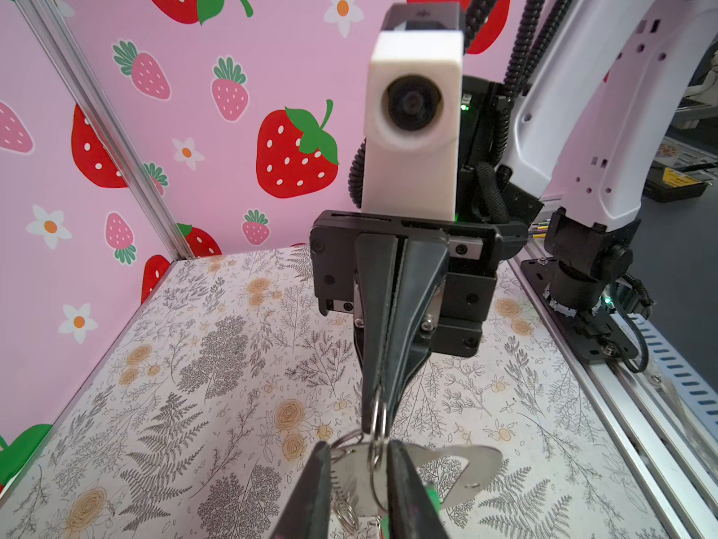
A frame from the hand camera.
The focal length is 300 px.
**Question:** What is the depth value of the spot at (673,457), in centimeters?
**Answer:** 30.6 centimeters.

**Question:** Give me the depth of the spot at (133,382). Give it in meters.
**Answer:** 0.464 meters.

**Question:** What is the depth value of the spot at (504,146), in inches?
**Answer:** 9.0 inches.

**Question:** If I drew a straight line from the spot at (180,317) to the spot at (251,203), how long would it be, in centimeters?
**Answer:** 27.8 centimeters.

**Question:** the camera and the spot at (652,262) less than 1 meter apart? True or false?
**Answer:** True.

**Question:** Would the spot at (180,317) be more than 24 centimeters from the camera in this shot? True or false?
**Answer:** True.

